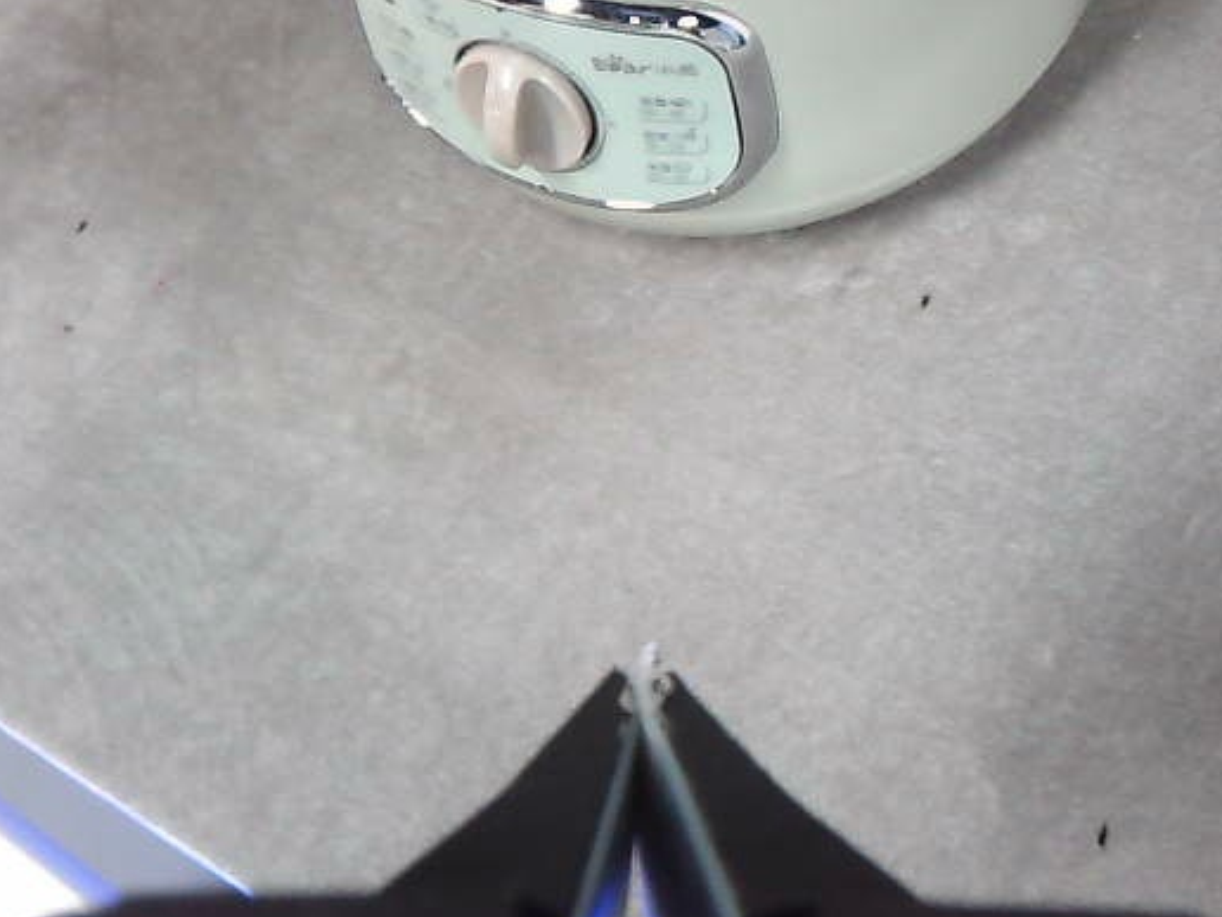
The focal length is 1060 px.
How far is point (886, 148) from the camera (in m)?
0.307
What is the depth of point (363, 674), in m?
0.326
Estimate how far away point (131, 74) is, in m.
0.415
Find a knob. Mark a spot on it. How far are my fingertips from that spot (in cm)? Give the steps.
Where the fingertips would meet: pixel (650, 693), depth ≈ 13.4 cm
Knob: pixel (529, 110), depth ≈ 27.3 cm
Forward = object depth − fingertip depth = 27.3 − 13.4 = 13.9 cm
Right of the fingertips ≈ -3.1 cm
Down from the fingertips ≈ -12.2 cm
Distance = √(forward² + right² + down²) = √(13.9² + (-3.1)² + (-12.2)²) = 18.8 cm
